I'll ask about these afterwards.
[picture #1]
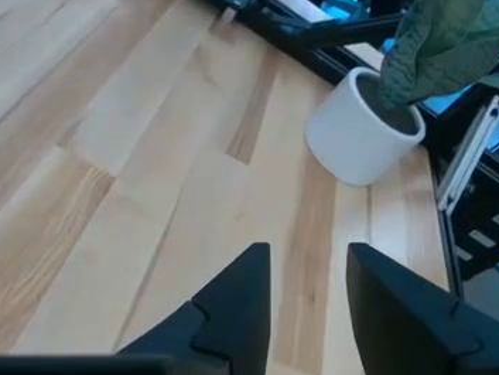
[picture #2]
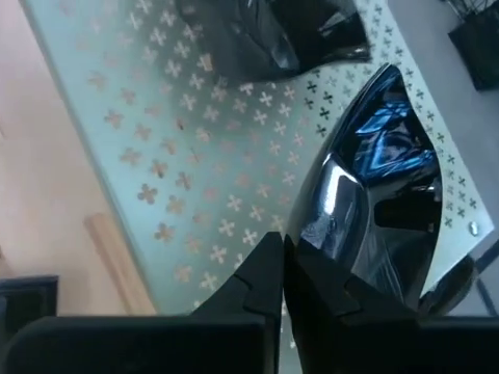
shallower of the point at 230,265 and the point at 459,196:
the point at 230,265
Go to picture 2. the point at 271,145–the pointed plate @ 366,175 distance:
5.0 cm
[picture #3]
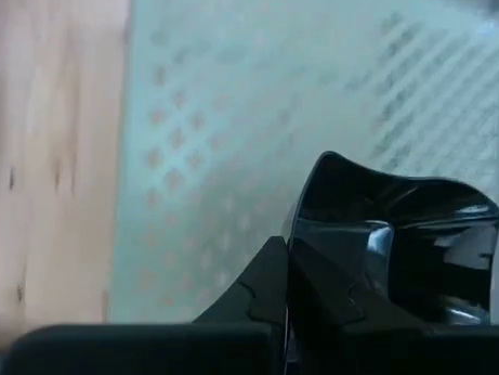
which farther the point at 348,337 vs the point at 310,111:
the point at 310,111
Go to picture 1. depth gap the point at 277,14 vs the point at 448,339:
47.5 cm
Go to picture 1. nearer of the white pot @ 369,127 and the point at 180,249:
the point at 180,249
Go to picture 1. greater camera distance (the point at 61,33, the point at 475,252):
the point at 475,252
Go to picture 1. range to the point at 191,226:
31.9 cm
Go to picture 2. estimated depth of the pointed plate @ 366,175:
12.5 cm
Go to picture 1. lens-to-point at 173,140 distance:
36.0 cm
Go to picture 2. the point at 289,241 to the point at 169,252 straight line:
5.1 cm
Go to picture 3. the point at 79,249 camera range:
24.7 cm
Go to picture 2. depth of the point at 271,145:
15.9 cm
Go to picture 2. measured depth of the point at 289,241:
9.8 cm
